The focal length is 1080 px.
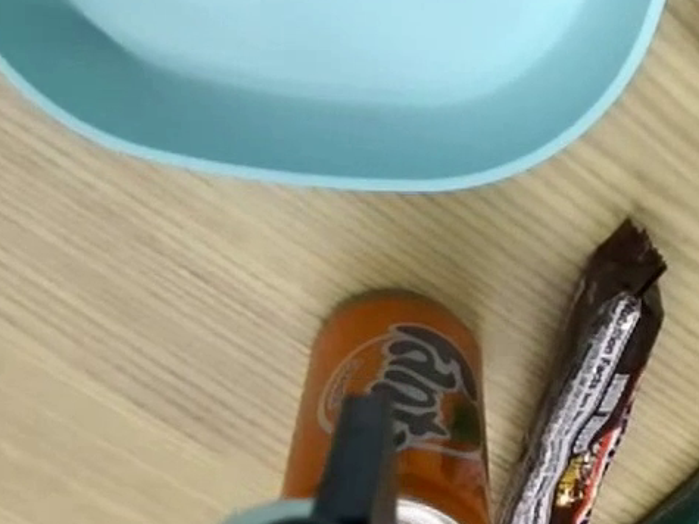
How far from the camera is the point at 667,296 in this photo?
0.338 m

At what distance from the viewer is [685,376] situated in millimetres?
350

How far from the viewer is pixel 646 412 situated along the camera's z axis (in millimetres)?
358

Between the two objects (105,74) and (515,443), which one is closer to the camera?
(105,74)

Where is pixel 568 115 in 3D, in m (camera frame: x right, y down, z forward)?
(0.059, -0.040, 0.288)

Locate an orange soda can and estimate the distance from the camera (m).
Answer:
[375,374], 0.307 m

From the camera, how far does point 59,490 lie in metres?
0.393

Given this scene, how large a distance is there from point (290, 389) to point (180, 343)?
0.039 metres

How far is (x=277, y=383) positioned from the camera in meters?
0.366

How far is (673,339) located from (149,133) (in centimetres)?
17.6

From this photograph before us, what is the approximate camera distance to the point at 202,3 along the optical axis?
12.24 inches

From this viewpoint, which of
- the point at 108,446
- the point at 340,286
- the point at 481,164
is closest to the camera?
the point at 481,164

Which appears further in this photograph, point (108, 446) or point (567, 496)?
point (108, 446)

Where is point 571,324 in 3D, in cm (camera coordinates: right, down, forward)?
(6.9, 1.9, 33.0)

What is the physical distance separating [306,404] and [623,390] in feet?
0.320

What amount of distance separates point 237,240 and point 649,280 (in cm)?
12.8

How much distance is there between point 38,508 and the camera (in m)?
0.397

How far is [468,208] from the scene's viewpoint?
1.090 feet

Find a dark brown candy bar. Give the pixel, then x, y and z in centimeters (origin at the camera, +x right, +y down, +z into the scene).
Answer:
(580, 423), at (7.3, 5.1, 33.3)
